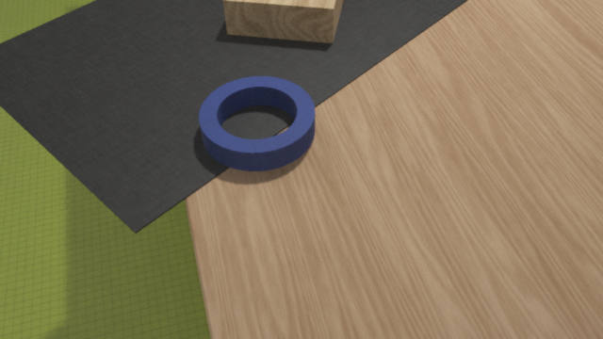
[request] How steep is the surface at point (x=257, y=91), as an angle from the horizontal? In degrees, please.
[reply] 89
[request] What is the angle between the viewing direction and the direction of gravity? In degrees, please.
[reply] 43
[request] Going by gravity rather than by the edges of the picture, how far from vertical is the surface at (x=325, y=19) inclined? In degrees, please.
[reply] 0
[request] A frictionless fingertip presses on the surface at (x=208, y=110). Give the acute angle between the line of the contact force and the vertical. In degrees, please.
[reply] 0
